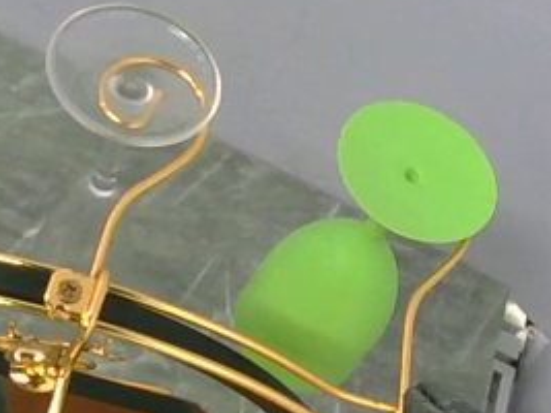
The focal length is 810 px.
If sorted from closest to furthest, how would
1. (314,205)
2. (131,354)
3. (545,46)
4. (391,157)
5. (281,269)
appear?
(391,157)
(281,269)
(545,46)
(131,354)
(314,205)

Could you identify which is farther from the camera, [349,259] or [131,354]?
[131,354]

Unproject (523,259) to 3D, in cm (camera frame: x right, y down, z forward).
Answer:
(19.4, 4.3, 64.7)

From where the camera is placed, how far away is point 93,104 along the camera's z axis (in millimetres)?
321

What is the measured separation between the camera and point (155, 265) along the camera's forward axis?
0.596 meters

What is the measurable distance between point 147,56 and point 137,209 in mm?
289

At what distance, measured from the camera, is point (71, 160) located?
0.617 m

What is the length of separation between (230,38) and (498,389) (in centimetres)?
34.9

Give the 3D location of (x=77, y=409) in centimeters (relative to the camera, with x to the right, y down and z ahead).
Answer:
(-12.8, 13.1, 50.6)

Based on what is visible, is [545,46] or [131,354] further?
[131,354]

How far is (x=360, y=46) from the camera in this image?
21.81 inches

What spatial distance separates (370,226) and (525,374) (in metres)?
0.349

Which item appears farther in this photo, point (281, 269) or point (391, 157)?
point (281, 269)

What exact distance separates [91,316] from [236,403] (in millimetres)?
330

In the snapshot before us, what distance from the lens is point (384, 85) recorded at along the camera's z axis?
573 mm

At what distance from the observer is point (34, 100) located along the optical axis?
0.633 m

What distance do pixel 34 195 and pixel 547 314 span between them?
0.423 metres

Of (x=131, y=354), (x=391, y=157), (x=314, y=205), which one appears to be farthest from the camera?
(x=314, y=205)

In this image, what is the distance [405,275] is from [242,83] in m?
0.201

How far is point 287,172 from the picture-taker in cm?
67.5

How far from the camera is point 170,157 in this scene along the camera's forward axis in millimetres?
647

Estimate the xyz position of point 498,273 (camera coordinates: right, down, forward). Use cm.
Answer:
(18.2, 5.6, 67.3)

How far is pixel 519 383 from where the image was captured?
680 mm
